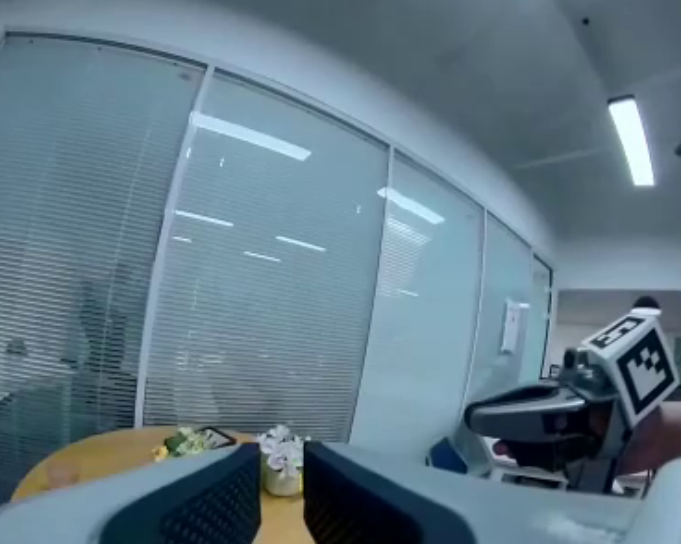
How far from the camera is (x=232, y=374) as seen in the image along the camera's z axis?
1108mm

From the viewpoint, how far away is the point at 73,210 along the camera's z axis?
2.602ft

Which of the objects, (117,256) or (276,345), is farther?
(276,345)

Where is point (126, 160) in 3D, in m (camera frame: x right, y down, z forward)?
(-0.855, -0.498, 0.925)

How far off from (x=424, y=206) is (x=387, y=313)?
0.796 meters

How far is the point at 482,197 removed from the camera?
238.6cm

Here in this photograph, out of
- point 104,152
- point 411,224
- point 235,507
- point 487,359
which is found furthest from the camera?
point 487,359

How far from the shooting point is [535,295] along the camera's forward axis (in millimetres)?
3071

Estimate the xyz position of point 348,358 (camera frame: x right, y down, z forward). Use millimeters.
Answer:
(53, 464, 1473)

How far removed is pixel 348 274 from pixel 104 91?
4.854ft

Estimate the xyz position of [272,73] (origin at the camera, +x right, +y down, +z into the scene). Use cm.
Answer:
(-31.8, -107.9, 133.2)

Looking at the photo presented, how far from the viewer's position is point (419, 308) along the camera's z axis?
1814 millimetres

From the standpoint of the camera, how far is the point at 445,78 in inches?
87.81

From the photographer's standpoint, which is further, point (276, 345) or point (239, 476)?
point (276, 345)

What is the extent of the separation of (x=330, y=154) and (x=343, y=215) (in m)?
0.343

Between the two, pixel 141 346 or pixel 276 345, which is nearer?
pixel 141 346

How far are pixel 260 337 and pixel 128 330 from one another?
0.567 metres

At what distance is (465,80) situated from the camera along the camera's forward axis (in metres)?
2.304

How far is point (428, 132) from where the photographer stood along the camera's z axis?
2.026 m

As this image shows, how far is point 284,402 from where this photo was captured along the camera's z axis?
4.061 ft

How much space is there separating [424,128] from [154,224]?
6.307ft

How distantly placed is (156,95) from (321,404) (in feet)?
5.619

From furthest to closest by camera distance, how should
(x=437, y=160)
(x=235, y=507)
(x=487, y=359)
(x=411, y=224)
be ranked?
(x=487, y=359), (x=437, y=160), (x=411, y=224), (x=235, y=507)
